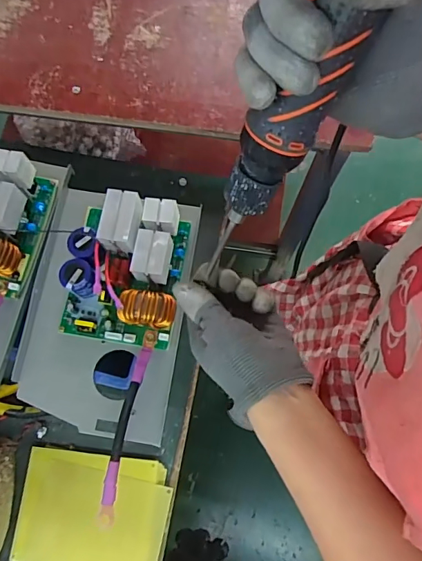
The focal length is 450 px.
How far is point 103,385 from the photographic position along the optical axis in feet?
1.617

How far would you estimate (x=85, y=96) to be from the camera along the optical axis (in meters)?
0.604

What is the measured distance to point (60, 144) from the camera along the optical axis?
41.31 inches

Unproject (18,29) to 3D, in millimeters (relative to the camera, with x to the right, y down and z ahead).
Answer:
(-269, -351, 634)

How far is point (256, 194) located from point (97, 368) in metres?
0.307

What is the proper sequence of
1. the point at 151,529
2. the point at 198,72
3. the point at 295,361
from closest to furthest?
the point at 295,361 → the point at 151,529 → the point at 198,72

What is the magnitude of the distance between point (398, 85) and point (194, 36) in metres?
0.493

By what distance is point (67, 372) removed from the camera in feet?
1.619

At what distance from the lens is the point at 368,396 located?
27.8cm

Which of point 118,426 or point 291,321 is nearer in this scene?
point 118,426

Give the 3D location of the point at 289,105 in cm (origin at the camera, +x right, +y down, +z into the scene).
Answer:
(4.0, -9.0, 23.3)

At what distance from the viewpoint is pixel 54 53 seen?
2.048 feet

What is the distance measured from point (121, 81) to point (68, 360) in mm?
378

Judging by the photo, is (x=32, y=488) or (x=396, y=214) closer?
(x=396, y=214)

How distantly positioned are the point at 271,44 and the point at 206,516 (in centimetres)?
121.2

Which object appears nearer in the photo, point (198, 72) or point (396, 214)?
point (396, 214)

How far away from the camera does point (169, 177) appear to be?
645mm

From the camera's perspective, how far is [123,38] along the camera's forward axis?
63.2 cm

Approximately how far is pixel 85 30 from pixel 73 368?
1.547 ft

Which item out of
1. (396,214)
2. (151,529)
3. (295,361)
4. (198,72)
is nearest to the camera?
(295,361)

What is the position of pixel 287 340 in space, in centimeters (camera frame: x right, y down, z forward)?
(6.2, 4.9, 36.5)

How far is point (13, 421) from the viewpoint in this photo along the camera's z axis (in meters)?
0.551

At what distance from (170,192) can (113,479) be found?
15.12 inches
